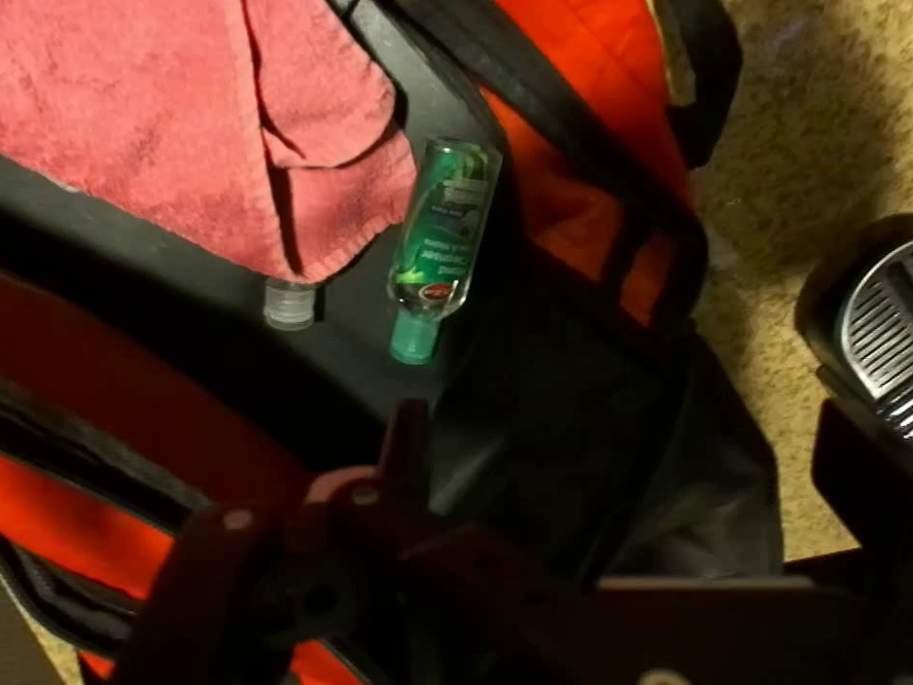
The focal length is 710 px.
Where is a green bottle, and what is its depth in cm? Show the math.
Location: (442, 230)
Edge pixels: (407, 363), (465, 142)
Size in the image = sqrt((465 - 407)^2 + (363 - 142)^2) = 228 px
Real size: about 11.5 cm
Depth = focal length * real size / size in the image = 710 * 11.5 / 228 = 35.8 cm
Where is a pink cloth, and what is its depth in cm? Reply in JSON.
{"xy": [105, 89], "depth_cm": 25.5}
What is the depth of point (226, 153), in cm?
26.7
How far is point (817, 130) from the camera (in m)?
0.377
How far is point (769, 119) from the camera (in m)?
0.370
